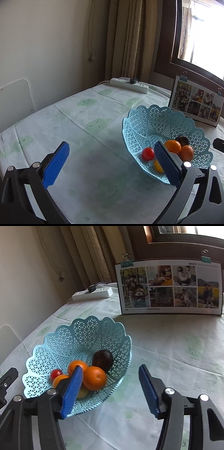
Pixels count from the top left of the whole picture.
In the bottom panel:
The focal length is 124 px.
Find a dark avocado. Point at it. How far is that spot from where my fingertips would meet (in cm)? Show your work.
Where the fingertips would meet: pixel (111, 369), depth: about 12.9 cm
Dark avocado: pixel (103, 360), depth: about 20.6 cm
Ahead = object depth - fingertip depth = 20.6 - 12.9 = 7.7 cm
Right of the fingertips: about -1.4 cm
Down from the fingertips: about 0.5 cm
Total distance = sqrt(ahead^2 + right^2 + down^2) = sqrt(7.7^2 + (-1.4)^2 + 0.5^2) = 7.8 cm
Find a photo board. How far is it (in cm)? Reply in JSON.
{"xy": [170, 287], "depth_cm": 26.2}
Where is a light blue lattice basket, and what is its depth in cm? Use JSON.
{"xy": [90, 334], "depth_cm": 27.8}
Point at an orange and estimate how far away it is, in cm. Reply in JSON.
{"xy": [94, 377], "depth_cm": 17.4}
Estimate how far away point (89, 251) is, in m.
0.634
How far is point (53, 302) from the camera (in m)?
0.750
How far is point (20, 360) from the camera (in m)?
0.320
